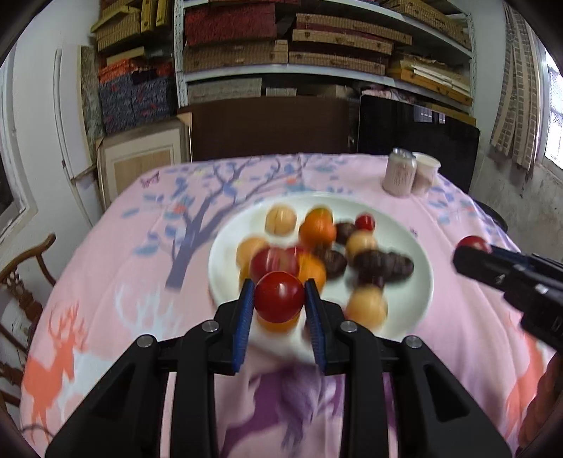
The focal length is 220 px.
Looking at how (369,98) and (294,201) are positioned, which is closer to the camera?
(294,201)

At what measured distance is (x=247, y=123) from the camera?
3.249ft

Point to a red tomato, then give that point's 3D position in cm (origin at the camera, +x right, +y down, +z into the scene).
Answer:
(278, 295), at (-0.2, 3.4, 11.0)

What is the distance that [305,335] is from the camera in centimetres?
18.0

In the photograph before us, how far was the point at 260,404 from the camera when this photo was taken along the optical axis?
135 mm

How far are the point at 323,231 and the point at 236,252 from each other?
4.21 inches

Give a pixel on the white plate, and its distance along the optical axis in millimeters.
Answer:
[417,289], 199 millimeters

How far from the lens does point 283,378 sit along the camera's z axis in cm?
15.5

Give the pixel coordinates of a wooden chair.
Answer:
[28, 305]

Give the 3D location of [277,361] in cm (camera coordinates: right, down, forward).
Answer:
(-0.3, 11.8, 16.8)

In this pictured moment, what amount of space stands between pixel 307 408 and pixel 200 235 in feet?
0.853

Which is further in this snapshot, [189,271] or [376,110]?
[376,110]

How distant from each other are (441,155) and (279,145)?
40.20 inches

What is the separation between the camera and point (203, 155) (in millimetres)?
1029

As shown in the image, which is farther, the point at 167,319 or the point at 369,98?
the point at 369,98

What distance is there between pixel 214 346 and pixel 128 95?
4.800 feet

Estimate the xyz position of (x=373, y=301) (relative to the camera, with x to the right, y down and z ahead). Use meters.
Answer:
(0.082, 0.063, 0.172)

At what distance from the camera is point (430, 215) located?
357mm

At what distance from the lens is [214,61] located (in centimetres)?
79.5

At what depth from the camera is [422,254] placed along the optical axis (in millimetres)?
224
